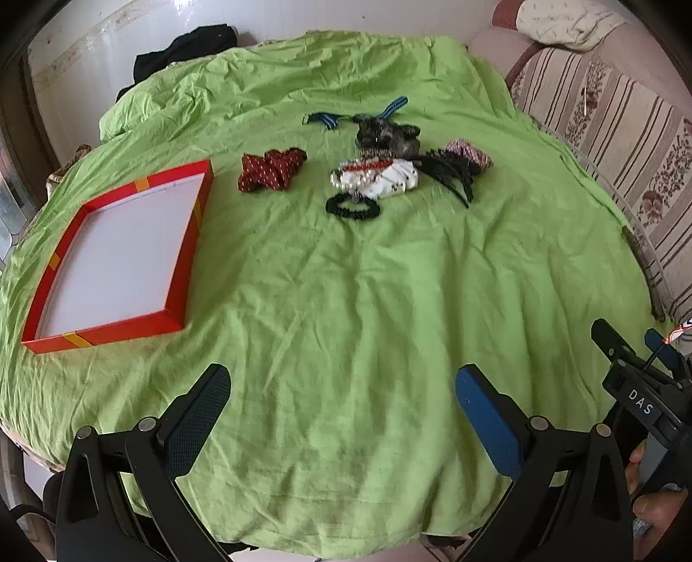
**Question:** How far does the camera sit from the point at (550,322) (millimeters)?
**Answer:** 182

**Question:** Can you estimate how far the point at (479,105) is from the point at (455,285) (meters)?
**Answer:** 0.516

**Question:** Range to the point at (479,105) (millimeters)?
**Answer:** 435

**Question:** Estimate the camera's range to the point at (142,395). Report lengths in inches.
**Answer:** 5.7

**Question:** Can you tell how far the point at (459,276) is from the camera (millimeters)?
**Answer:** 216

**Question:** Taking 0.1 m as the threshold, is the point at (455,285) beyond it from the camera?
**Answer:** yes

